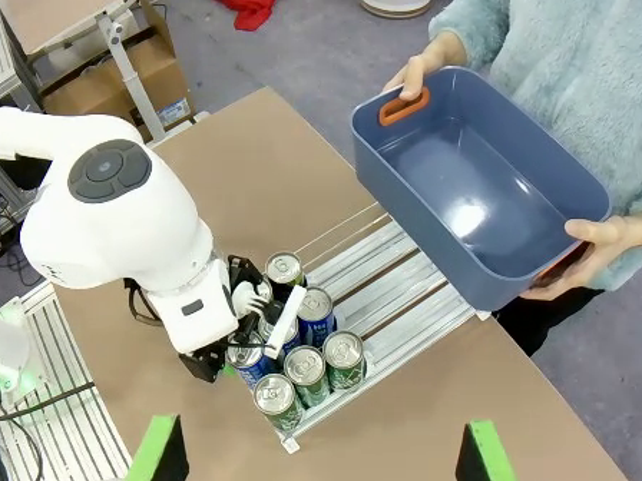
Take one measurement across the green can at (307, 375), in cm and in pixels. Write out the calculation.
Physical size ~ 4.5 cm
Edge pixels: (293, 384), (324, 365)
Size in pixels = sqrt((324 - 293)**2 + (384 - 365)**2) = 36 px
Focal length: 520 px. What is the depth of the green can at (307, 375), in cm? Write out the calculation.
Depth = focal length * physical size / size in pixels = 520 * 4.5 / 36 = 65.0 cm
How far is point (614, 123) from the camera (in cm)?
51.9
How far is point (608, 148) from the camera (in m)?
0.547
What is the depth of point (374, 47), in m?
2.375
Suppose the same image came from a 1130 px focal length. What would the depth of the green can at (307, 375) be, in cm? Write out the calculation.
Depth = focal length * physical size / size in pixels = 1130 * 4.5 / 36 = 141.2 cm
